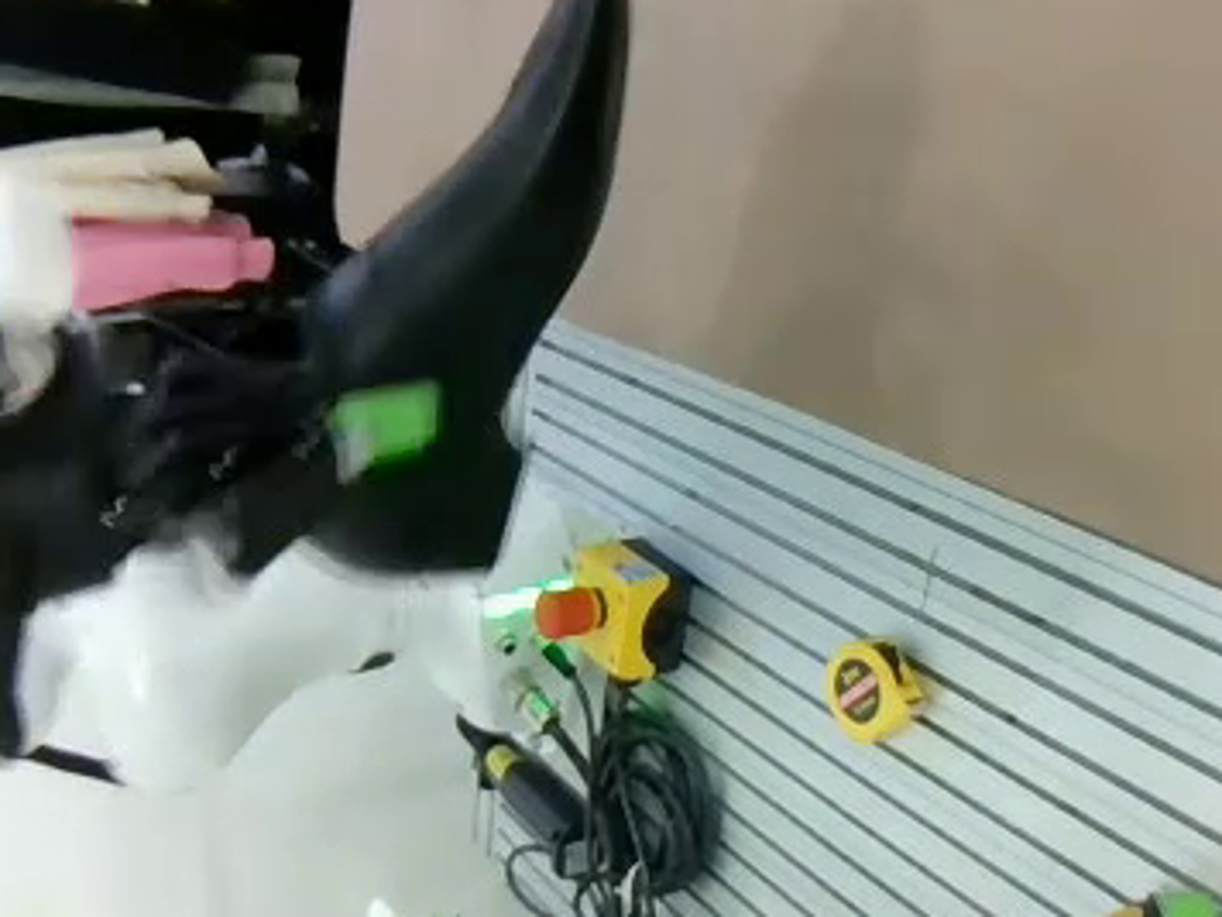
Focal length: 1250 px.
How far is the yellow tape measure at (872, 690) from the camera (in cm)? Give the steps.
Actual size ≈ 5.9 cm
Opposite edges: (851, 642), (891, 734)
Apparent size = √((891 − 851)² + (734 − 642)²) = 100 px
Depth = focal length × actual size ÷ apparent size = 1250 × 5.9 ÷ 100 = 73.8 cm
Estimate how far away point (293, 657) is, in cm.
83.9
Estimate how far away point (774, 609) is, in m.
0.832
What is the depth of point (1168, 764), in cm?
60.3
